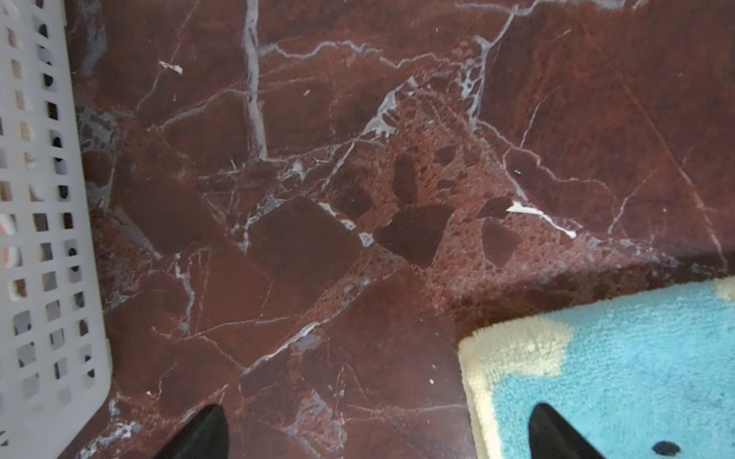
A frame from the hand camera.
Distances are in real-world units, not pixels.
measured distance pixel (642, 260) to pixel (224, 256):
17.1cm
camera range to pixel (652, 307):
12.6cm
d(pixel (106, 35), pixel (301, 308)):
14.7cm
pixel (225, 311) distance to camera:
16.9cm
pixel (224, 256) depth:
16.7cm
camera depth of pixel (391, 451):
16.1cm
